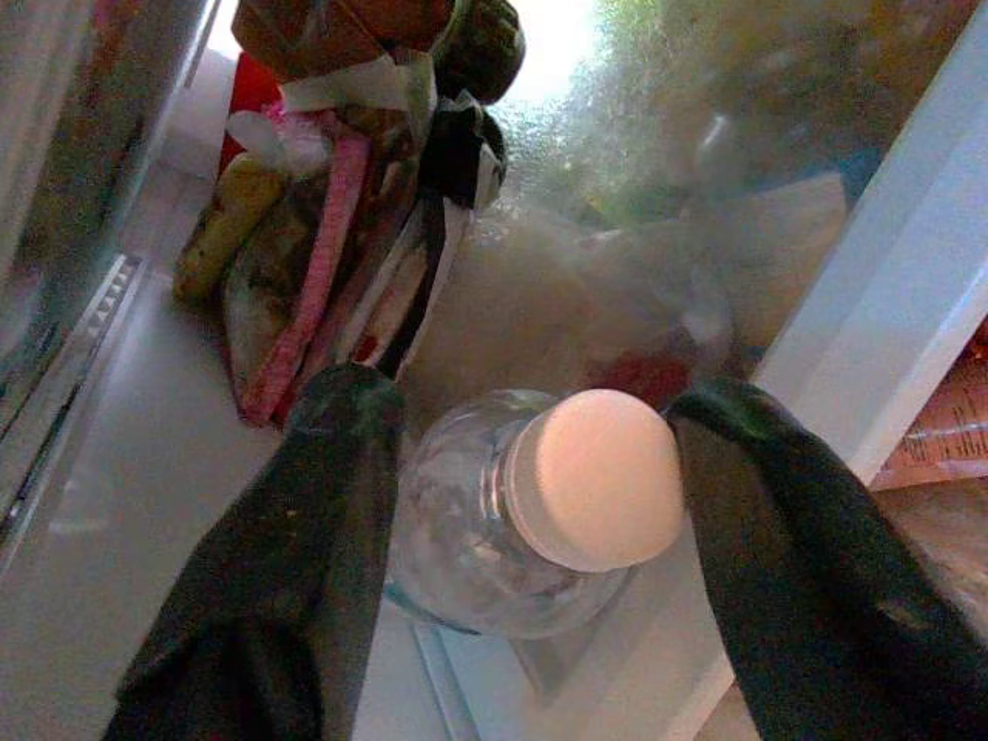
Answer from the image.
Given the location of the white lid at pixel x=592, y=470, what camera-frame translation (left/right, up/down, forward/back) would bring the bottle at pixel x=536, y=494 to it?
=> Right: 0.9 cm, up: 0.4 cm, forward: 0.0 cm
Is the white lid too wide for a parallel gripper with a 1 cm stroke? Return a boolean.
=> True
